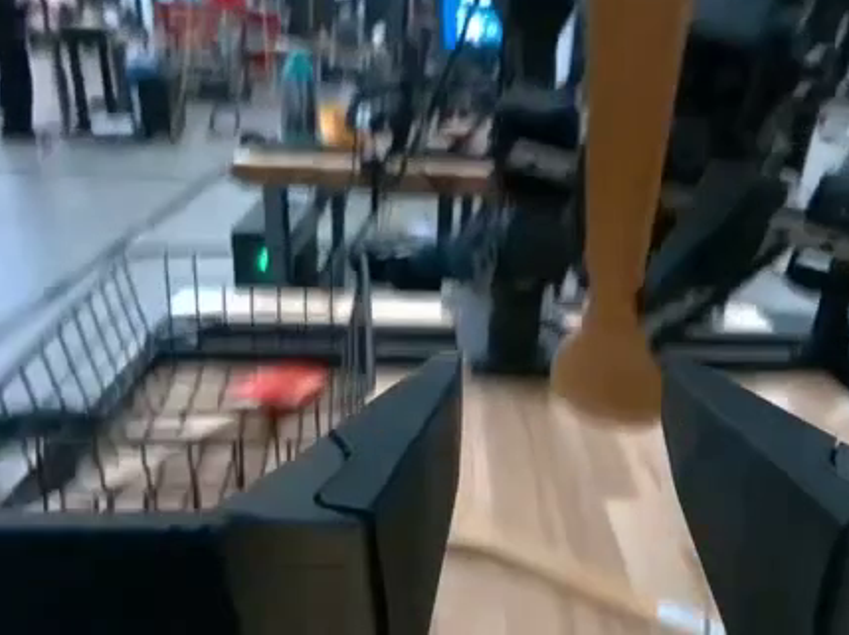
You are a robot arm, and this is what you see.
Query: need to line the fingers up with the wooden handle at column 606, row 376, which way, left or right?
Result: Right.
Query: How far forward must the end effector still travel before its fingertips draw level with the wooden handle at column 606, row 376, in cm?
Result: 11.5 centimeters.
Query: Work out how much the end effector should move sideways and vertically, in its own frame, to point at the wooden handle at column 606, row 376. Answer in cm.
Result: Right: 2.6 centimeters, down: 5.8 centimeters.
